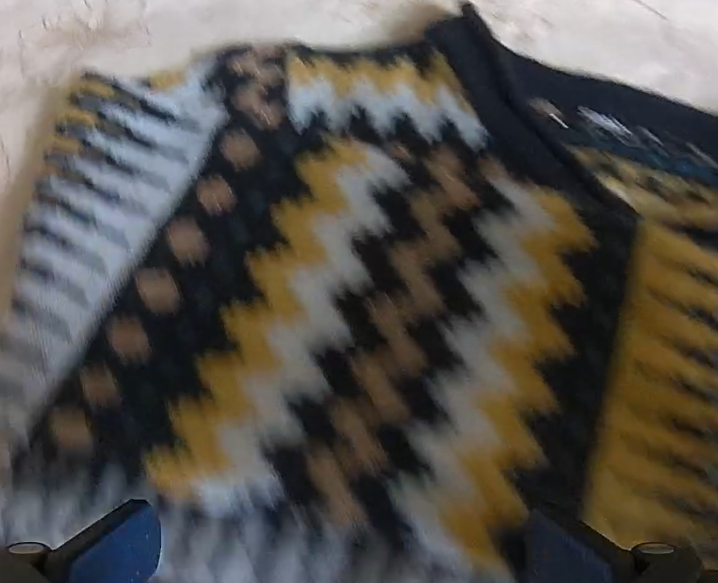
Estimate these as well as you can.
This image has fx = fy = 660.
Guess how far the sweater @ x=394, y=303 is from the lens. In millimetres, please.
~194 mm
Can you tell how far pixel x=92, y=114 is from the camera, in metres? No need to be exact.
~0.23 m
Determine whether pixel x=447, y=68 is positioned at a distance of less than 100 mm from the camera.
no
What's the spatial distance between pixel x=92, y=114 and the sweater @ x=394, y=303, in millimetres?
~137 mm
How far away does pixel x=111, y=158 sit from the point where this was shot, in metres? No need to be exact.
~0.22 m
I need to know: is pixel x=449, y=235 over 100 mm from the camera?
yes
